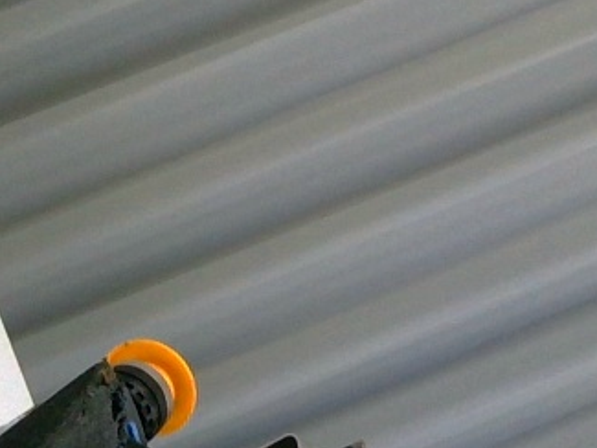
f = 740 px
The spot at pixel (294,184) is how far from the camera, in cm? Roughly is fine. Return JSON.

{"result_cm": 95}

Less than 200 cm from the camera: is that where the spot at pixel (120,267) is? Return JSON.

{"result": true}

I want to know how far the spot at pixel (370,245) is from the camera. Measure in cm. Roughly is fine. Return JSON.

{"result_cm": 95}

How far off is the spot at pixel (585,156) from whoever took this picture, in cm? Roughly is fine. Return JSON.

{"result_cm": 95}

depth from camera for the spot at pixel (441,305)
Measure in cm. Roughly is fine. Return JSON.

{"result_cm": 95}

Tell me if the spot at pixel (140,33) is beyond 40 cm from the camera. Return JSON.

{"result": true}

